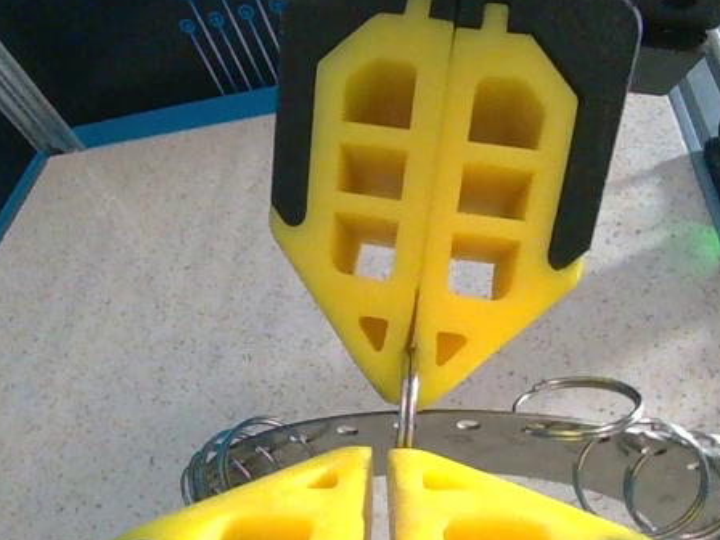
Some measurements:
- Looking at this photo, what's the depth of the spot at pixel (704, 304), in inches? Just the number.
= 16.3
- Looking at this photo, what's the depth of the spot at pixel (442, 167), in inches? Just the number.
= 3.7
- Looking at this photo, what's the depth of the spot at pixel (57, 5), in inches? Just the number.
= 27.1
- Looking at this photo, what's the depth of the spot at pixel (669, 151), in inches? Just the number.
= 19.7
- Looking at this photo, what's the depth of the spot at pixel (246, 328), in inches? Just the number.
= 20.4
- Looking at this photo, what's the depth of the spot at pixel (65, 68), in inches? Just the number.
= 29.8
